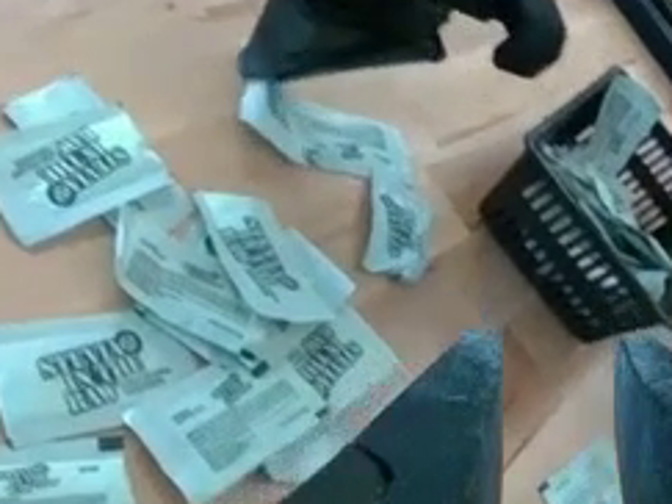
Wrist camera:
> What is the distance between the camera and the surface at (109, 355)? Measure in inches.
11.2 inches
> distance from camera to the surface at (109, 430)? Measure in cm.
27.1 centimetres
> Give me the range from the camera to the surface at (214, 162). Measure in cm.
35.2 centimetres
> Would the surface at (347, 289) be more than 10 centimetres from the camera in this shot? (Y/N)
Y
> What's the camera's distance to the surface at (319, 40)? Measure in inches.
13.4 inches
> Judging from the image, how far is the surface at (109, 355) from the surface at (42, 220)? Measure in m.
0.047 metres
